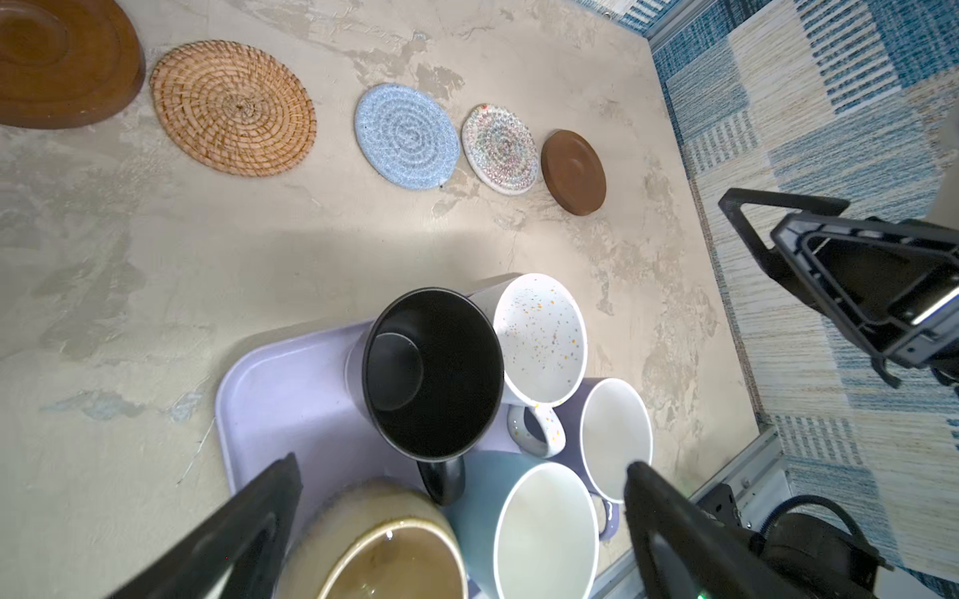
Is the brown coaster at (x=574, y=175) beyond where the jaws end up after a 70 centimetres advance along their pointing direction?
No
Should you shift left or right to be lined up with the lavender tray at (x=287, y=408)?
left
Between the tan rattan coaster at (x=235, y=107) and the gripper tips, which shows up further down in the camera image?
The gripper tips
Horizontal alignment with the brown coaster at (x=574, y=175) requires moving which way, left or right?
right
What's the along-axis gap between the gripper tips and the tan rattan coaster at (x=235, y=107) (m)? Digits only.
0.231
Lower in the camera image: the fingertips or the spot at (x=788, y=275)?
The fingertips
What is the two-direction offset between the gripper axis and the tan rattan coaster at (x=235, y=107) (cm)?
17.0 to the left and 9.0 up
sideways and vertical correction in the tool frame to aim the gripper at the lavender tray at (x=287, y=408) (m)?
0.120 to the left and 0.089 down
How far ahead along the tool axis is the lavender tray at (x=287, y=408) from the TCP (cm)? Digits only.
11.7
